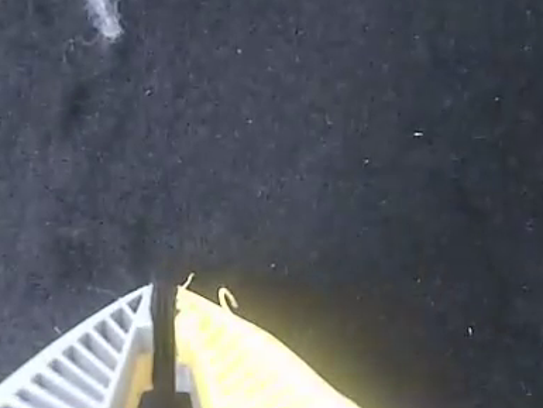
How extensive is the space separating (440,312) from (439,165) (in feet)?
0.109

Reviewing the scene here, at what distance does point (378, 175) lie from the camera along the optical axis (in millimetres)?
149

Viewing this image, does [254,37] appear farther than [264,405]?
Yes

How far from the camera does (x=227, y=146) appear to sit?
0.145 meters

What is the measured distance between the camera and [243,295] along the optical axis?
142 millimetres

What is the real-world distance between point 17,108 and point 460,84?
10.1cm

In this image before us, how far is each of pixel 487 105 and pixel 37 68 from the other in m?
0.103

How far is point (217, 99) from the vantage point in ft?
0.478

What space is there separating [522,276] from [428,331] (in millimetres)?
25

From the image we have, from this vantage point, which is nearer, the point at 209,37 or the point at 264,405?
the point at 264,405

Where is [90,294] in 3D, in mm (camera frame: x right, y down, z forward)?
(-39, 20, 138)

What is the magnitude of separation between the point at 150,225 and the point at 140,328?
34mm

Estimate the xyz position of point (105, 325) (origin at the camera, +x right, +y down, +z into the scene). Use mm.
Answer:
(-30, 22, 113)

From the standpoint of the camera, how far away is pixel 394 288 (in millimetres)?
146

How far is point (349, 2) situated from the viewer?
151 mm

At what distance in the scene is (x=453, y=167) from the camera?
0.151 metres

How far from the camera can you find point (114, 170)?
14.1cm

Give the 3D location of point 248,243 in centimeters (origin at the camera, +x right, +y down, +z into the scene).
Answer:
(-0.5, 0.9, 14.3)

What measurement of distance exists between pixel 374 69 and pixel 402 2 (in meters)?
0.018

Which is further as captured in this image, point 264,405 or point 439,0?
point 439,0

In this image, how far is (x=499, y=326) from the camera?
0.149m
